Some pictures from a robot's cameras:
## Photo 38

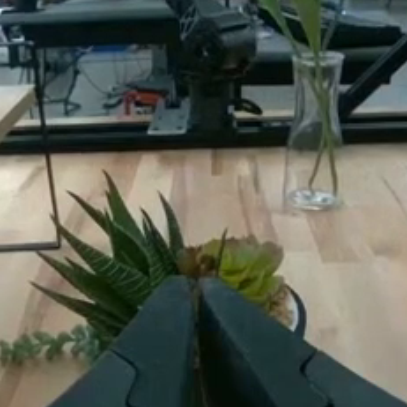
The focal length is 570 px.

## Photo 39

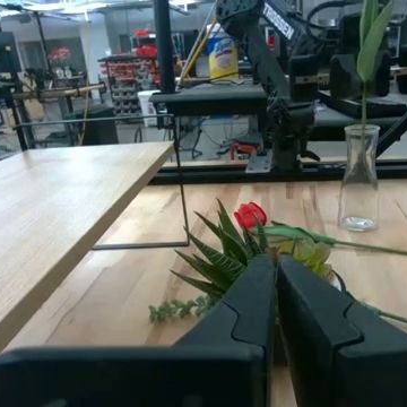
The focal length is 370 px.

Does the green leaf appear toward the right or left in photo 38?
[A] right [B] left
A
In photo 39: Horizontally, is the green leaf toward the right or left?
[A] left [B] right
B
